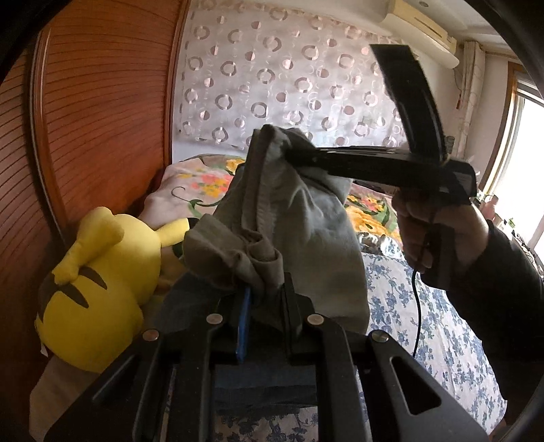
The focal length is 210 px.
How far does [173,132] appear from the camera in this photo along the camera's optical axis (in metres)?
1.773

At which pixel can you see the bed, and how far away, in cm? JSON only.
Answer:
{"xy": [424, 306], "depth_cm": 28.3}

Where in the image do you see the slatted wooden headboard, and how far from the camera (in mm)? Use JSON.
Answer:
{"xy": [101, 119], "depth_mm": 427}

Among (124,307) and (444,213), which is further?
(124,307)

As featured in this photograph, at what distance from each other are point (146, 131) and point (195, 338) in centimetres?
92.1

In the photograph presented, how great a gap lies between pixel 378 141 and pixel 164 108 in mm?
1815

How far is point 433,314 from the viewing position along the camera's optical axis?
0.269m

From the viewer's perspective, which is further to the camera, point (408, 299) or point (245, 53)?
point (245, 53)

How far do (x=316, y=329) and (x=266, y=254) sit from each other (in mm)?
48

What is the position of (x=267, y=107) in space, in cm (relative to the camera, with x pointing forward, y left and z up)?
(161.6, -0.8, 105.3)

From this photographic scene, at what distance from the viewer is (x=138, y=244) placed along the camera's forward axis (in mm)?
382

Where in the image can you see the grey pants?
(306, 221)

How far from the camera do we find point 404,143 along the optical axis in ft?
5.386

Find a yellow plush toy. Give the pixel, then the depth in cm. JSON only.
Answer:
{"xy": [99, 289], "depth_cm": 26.7}

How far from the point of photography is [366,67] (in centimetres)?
127.4

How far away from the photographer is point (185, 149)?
1.888 metres

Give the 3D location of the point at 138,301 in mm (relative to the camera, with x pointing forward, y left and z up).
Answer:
(357, 261, -149)

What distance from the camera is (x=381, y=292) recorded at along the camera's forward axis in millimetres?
298

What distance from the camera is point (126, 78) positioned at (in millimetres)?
455

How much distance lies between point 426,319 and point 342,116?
1.826 m

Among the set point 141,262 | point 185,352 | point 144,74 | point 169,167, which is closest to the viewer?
point 185,352
